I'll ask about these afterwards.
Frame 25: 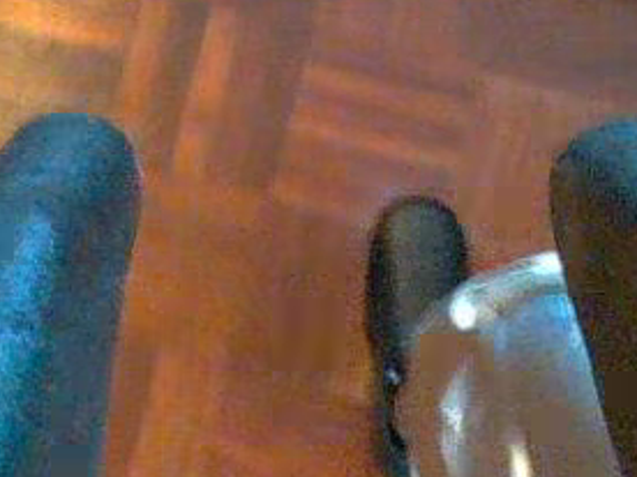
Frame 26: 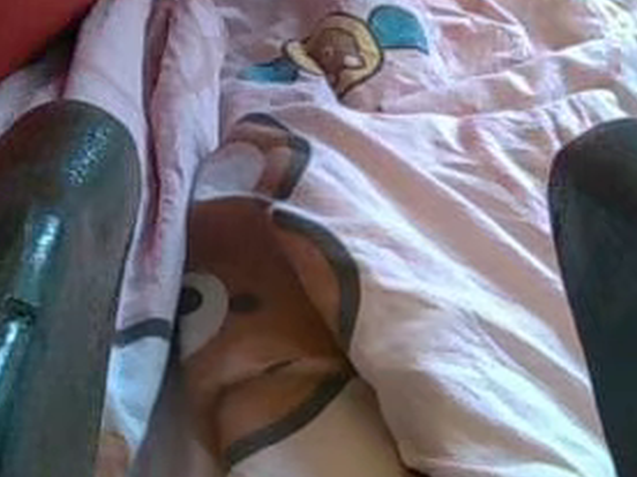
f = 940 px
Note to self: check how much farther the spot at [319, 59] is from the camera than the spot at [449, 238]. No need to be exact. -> 16 centimeters
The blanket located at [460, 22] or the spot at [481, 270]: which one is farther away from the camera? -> the blanket located at [460, 22]
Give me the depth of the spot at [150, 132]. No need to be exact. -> 50 centimeters
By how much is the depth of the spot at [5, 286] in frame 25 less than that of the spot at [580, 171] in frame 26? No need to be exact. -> 3 centimeters
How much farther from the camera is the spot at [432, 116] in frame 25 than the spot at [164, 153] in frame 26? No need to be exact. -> 20 centimeters
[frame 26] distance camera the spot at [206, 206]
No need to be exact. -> 45 centimeters
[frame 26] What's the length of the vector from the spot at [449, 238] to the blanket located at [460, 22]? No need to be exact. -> 28 centimeters
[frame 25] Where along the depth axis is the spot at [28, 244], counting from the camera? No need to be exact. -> 7 centimeters
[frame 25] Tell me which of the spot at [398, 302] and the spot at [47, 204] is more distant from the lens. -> the spot at [398, 302]
